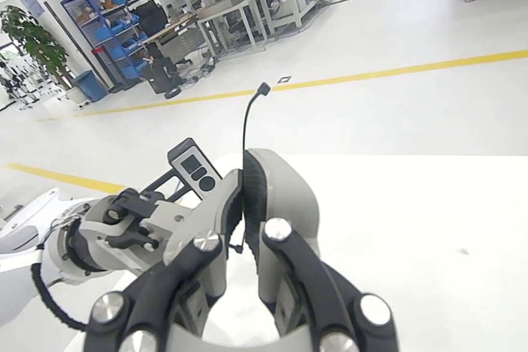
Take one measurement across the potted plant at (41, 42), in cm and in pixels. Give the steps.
Physical size ≈ 52.0 cm
Endpoints: (29, 55), (50, 34)
Apparent size = sqrt((50 - 29)^2 + (55 - 34)^2) = 30 px
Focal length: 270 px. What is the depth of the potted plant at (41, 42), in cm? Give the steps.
Depth = focal length * physical size / apparent size = 270 * 52.0 / 30 = 468.0 cm
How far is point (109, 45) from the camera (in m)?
4.602
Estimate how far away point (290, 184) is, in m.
0.101
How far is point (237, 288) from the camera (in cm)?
41.2
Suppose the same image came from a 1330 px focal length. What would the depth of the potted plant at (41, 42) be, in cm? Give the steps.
Depth = focal length * physical size / apparent size = 1330 * 52.0 / 30 = 2305.3 cm
